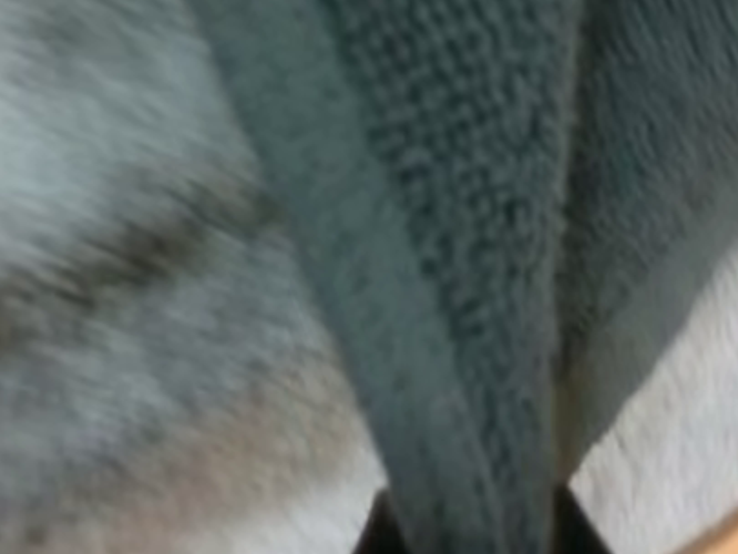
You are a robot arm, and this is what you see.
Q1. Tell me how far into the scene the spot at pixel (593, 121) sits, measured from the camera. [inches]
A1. Maybe 4.7 in.

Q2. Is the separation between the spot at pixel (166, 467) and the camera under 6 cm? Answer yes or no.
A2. No

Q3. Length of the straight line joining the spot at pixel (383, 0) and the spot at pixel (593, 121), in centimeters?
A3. My estimate is 3.3 cm.

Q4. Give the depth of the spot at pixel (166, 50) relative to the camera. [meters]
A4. About 0.111 m from the camera.

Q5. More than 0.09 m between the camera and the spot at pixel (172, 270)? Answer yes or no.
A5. Yes

